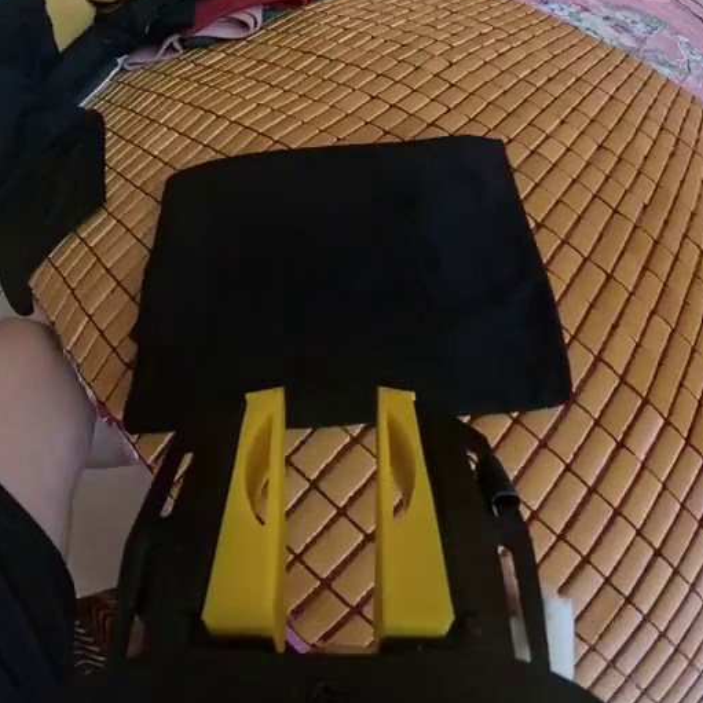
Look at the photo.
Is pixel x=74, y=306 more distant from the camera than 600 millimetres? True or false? false
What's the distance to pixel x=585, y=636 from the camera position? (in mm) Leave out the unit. 165
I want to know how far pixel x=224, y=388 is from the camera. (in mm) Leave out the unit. 234
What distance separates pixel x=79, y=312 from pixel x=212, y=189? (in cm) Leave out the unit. 15.1
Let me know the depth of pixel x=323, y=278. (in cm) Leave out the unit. 25.5
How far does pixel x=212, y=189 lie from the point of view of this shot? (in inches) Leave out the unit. 11.7
